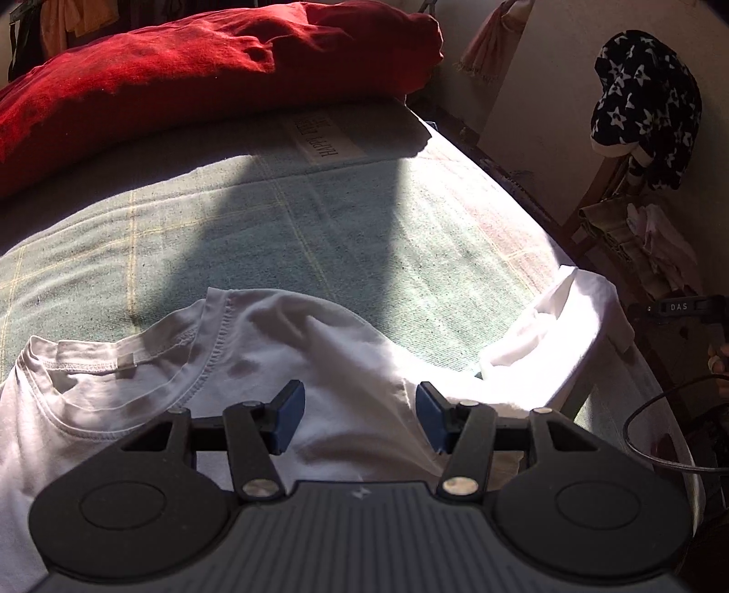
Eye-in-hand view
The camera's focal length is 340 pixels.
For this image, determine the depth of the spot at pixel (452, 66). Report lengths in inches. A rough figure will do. Looks like 60 in.
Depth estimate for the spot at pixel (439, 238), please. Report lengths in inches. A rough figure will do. Around 13 in.
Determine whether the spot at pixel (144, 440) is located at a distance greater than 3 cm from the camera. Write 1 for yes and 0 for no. 1
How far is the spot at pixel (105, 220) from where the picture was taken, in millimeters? The camera is 271 mm from the spot at pixel (105, 220).
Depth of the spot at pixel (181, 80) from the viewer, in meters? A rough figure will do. 0.32 m from the camera.
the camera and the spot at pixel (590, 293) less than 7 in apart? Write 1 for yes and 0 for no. 0
